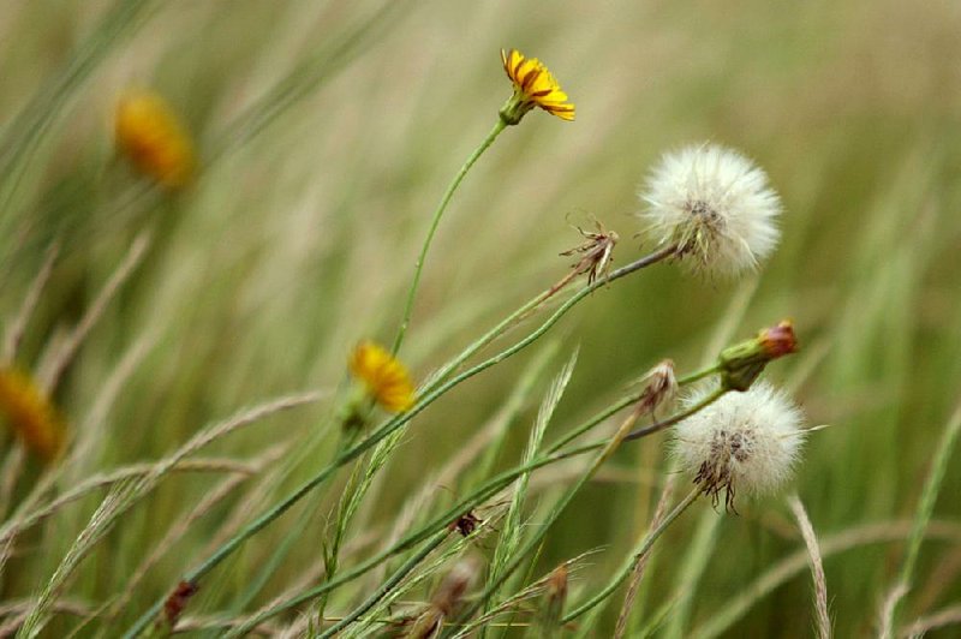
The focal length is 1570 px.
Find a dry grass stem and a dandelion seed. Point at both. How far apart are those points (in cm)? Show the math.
Dry grass stem: pixel (90, 316), depth ≈ 51.1 cm
Dandelion seed: pixel (712, 209), depth ≈ 39.3 cm
Gap in the image plane ≈ 18.7 cm
Depth gap = 51.1 − 39.3 = 11.8 cm
Total distance = √(gap in the image plane² + depth gap²) = √(18.7² + 11.8²) = 22.1 cm
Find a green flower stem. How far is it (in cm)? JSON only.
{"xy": [535, 305], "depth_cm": 38.3}
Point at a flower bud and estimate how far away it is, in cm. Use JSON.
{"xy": [754, 356], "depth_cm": 35.8}
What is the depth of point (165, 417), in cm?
62.0
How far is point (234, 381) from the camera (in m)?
0.655
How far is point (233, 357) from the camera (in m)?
0.679
